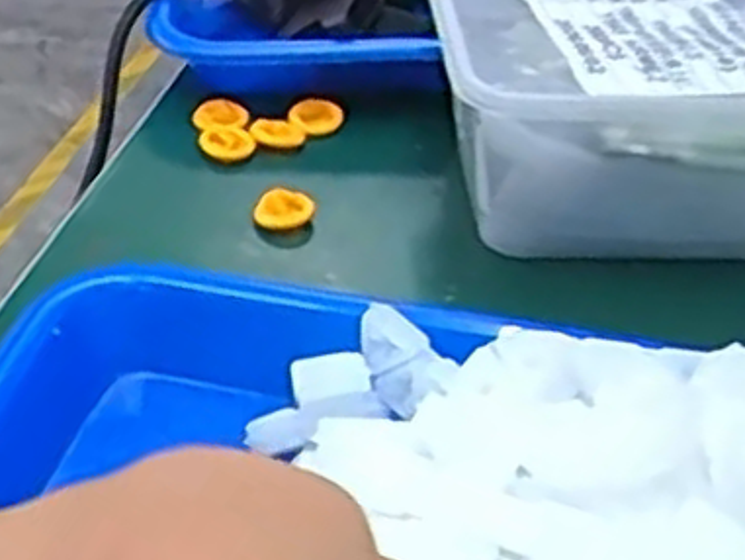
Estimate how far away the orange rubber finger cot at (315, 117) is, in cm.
46.3
